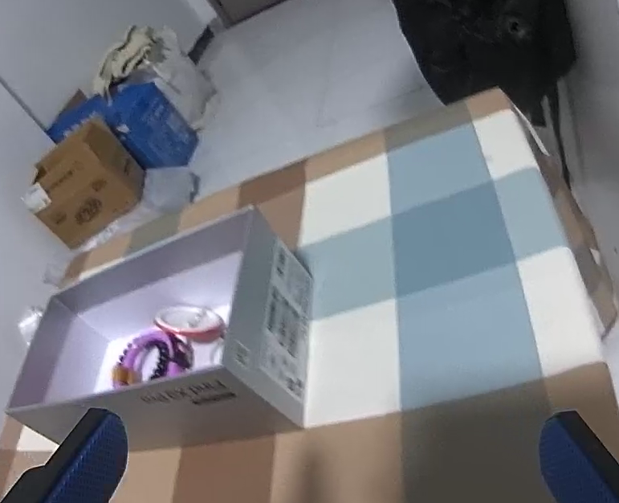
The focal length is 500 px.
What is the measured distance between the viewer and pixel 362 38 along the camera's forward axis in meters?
1.591

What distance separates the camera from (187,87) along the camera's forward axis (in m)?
1.631

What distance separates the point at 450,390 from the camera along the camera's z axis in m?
0.201

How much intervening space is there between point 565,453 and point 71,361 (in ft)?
1.066

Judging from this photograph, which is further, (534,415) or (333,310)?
(333,310)

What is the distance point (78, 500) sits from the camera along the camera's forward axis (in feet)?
0.260

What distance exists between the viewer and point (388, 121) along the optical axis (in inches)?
45.89

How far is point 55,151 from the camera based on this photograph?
123.0 cm

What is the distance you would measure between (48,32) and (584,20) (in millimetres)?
1669

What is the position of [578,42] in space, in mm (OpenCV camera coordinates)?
(266, -213, 412)

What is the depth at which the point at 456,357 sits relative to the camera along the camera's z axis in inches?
8.27

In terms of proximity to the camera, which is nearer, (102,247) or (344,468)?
(344,468)

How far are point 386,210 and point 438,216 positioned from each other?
0.037 m

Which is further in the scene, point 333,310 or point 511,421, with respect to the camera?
point 333,310

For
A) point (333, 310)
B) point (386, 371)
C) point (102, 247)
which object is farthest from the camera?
point (102, 247)

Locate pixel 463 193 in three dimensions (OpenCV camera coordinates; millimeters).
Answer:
(88, -34, 274)

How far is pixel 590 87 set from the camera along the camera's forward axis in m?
0.434

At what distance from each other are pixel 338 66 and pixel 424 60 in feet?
3.534

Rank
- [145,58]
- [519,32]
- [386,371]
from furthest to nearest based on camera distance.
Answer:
[145,58] → [519,32] → [386,371]

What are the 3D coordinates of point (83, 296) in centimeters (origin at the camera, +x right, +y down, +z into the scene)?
(-15.9, 3.0, 32.0)

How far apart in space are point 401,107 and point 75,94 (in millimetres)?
1102

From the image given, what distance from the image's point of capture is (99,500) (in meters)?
0.087

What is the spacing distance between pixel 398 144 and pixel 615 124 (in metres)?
0.230
